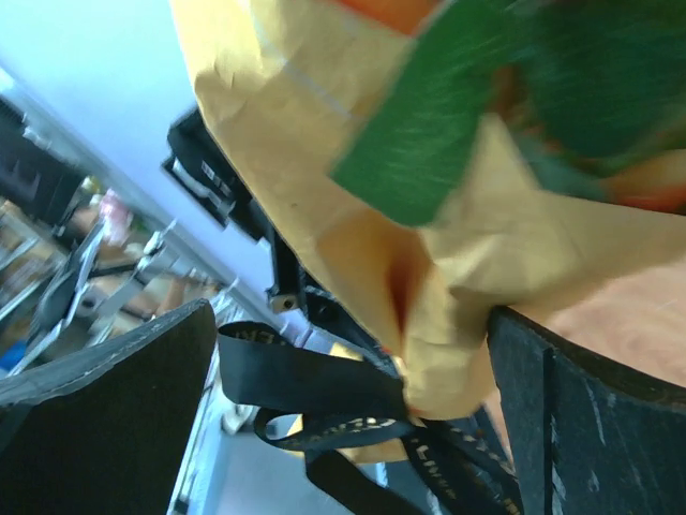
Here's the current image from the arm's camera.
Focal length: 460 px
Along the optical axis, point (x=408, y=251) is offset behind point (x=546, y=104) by 6.1 centimeters.
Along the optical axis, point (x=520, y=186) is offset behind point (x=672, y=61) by 2.4 centimeters.
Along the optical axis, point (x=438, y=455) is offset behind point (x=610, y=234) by 12.2 centimeters.
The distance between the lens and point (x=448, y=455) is 21.3 centimeters.
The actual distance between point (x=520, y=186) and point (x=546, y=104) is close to 1.8 centimeters.
